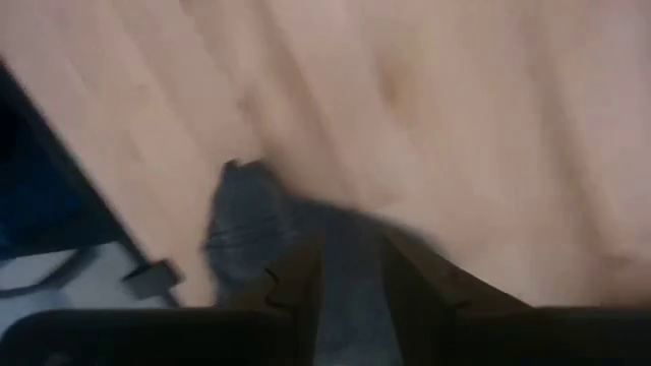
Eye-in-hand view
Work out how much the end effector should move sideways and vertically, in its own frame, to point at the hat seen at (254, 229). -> 55 millimetres to the left, 46 millimetres down
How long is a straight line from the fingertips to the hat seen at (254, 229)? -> 117 millimetres
